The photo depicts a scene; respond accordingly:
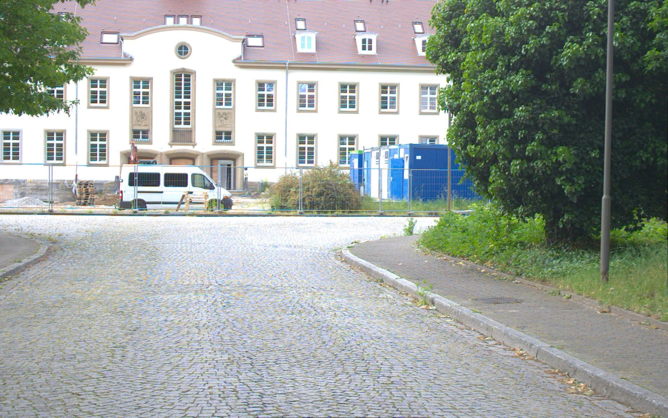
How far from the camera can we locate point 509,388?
9.45 metres

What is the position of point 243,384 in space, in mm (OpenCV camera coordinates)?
(-676, 1361, 9125)

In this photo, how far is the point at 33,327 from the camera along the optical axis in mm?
13180

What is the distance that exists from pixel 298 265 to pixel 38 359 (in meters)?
11.9

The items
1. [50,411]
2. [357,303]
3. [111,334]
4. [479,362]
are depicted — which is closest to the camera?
[50,411]

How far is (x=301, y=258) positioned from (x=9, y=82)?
11.3m

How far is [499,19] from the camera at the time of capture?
19.4 metres

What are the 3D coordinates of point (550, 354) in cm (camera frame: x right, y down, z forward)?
(202, 137, 1101)

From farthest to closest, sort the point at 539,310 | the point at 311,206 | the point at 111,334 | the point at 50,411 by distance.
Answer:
the point at 311,206
the point at 539,310
the point at 111,334
the point at 50,411

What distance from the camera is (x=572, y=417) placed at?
27.6 feet

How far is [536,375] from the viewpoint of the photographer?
1049 centimetres

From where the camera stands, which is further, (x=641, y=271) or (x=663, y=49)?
(x=663, y=49)

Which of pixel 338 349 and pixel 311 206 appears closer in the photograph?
pixel 338 349

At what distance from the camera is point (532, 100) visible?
18.2 metres

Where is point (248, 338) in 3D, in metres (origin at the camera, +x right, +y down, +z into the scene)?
(-0.82, 1.31, 11.74)

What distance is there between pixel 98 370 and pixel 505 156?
10680 mm

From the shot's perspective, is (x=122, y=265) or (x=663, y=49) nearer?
(x=663, y=49)

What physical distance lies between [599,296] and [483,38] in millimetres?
6077

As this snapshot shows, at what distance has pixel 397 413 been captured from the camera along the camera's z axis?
26.7 ft

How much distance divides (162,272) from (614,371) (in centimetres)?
1124

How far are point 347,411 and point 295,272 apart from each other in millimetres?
12185

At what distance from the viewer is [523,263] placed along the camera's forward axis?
1885 centimetres

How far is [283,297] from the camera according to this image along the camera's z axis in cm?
1605
